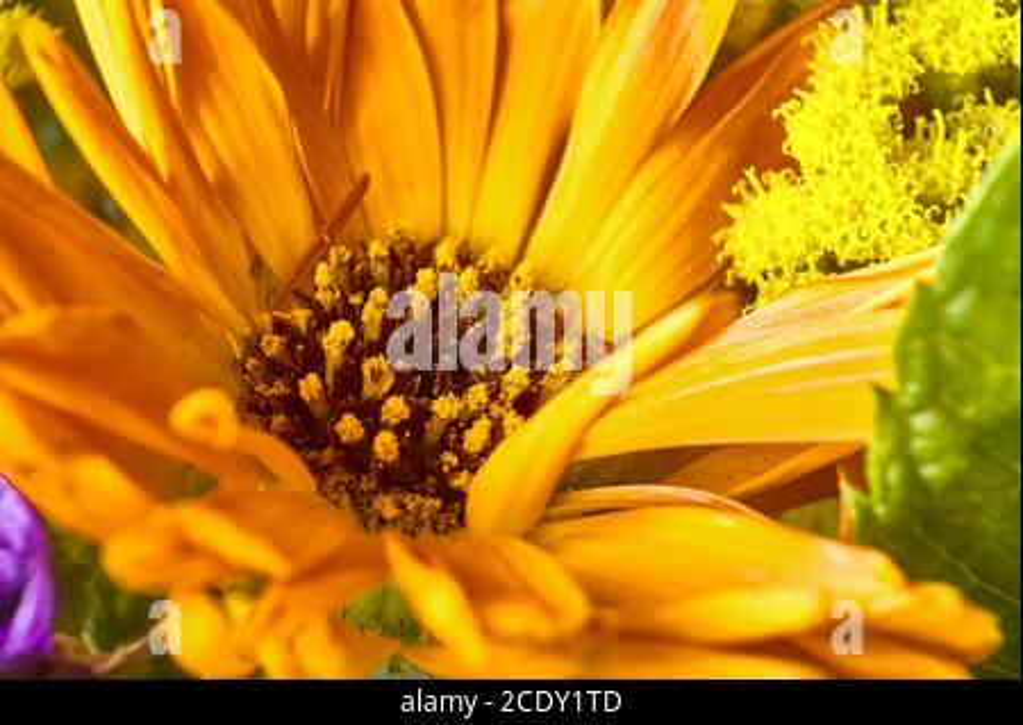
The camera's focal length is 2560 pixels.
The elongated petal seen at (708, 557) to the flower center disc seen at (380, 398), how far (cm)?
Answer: Around 2.2 centimeters.
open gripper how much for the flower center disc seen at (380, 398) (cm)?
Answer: Around 1.5 centimeters.
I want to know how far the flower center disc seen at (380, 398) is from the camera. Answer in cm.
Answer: Around 12.6 centimeters.
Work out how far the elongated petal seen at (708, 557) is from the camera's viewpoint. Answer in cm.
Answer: Around 11.3 centimeters.
